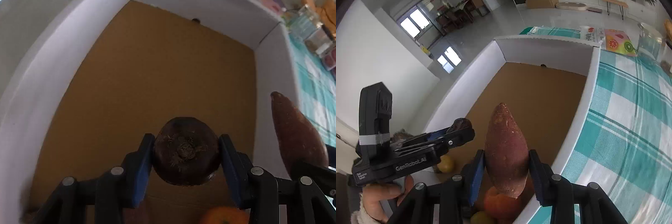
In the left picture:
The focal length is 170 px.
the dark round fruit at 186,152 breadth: 38 mm
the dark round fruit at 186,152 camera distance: 87 mm
